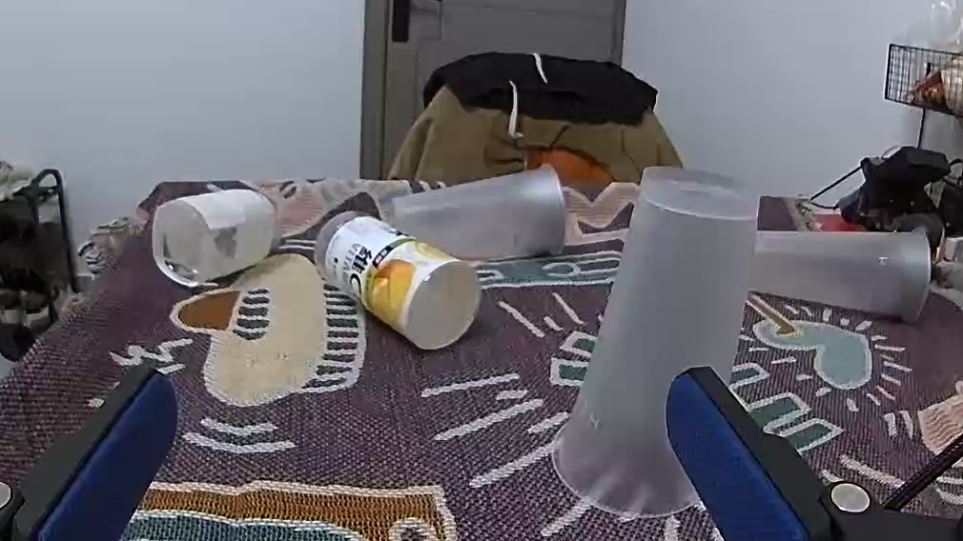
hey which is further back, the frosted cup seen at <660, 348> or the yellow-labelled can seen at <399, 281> yellow-labelled can
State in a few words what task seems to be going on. Gripping or handling an upside-down cup
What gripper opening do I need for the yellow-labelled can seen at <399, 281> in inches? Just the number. 2.3
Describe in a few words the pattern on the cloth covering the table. Woven cartoon-like shapes and pale dashes on purple
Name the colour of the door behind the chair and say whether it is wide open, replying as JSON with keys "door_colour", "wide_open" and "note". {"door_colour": "grey", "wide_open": false, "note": "The door appears closed, not wide open."}
